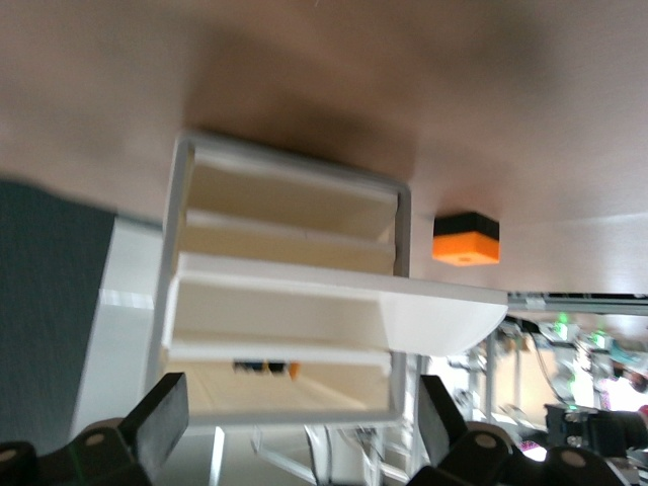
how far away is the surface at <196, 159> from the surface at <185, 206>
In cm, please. My estimate is 5.1 cm.
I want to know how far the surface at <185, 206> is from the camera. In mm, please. About 407 mm from the camera.
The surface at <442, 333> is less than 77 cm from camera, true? Yes
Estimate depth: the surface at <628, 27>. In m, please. The depth is 0.231 m.
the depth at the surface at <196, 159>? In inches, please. Depth: 16.2 in.
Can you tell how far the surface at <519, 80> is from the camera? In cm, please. Estimated at 28.6 cm.
